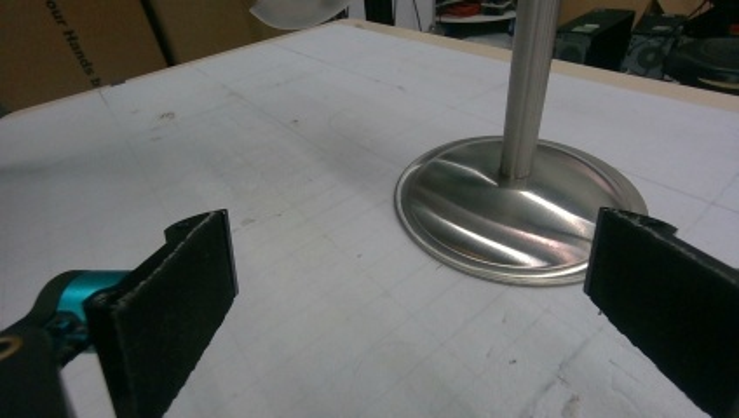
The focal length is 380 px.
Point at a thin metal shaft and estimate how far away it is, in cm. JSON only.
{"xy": [515, 161], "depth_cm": 23.0}
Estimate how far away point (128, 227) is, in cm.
25.7
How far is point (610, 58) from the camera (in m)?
1.58
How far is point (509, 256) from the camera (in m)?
0.20
